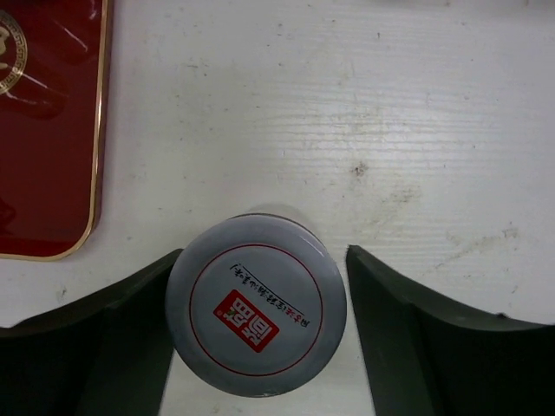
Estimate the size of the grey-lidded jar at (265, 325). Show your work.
Real span ≈ 5.8 cm
Edge pixels: (215, 225), (296, 387)
Span in the image = √((296 - 215)² + (387 - 225)²) = 181 px
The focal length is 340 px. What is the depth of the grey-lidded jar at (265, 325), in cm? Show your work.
Depth = focal length × real span / span in the image = 340 × 5.8 / 181 = 10.9 cm
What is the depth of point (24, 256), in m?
0.200
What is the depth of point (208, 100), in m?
0.204
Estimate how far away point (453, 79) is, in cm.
20.1
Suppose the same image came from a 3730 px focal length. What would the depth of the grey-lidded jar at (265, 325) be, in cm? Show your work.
Depth = focal length × real span / span in the image = 3730 × 5.8 / 181 = 119.5 cm
